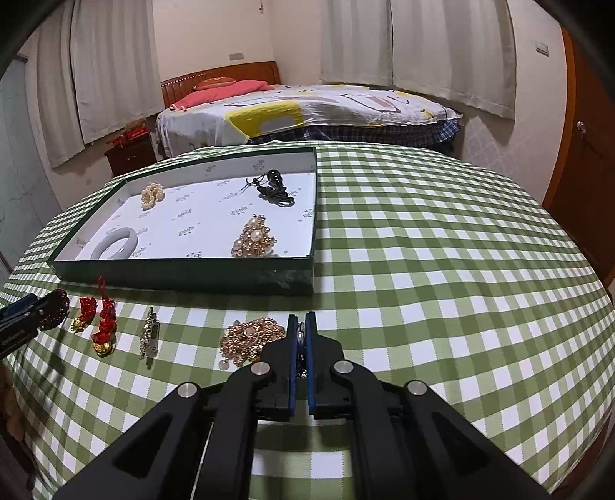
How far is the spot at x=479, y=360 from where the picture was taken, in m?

0.106

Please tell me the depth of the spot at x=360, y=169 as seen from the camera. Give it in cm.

30.8

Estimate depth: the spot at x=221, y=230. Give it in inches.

8.5

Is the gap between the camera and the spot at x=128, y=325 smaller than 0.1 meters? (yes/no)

no

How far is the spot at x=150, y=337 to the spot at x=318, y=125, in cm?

68.2

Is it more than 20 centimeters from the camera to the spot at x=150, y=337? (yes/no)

no

